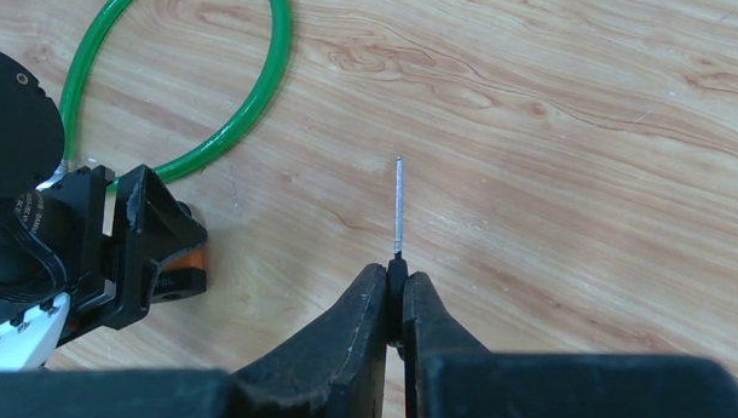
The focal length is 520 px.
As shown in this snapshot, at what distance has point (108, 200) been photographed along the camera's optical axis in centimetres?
41.8

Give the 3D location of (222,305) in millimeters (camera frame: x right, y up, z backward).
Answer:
(-104, -69, -381)

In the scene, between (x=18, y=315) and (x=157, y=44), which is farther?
(x=157, y=44)

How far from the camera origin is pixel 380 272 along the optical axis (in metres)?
0.14

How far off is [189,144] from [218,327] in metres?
0.14

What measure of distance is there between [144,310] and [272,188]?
133 mm

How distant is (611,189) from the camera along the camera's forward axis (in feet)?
1.02

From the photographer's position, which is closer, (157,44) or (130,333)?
(130,333)

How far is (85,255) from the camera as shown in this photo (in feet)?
0.93

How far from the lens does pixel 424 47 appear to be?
0.37m

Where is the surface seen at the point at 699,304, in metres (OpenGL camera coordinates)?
(0.193, -0.056, -0.284)

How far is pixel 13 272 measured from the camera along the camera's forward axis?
0.26 meters

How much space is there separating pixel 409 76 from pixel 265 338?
0.21m

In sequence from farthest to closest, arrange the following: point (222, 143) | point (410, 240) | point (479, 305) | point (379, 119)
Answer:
1. point (222, 143)
2. point (379, 119)
3. point (410, 240)
4. point (479, 305)

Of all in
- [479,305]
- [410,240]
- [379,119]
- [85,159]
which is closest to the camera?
[479,305]

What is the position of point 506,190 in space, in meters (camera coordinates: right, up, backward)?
(0.090, 0.012, -0.333)

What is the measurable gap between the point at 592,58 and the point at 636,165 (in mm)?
78

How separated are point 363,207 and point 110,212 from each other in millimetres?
197

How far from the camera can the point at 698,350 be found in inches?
11.00

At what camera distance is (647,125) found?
31.3 cm

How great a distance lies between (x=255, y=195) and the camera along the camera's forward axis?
391mm

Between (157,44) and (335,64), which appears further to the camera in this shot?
(157,44)

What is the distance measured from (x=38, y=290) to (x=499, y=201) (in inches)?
10.28
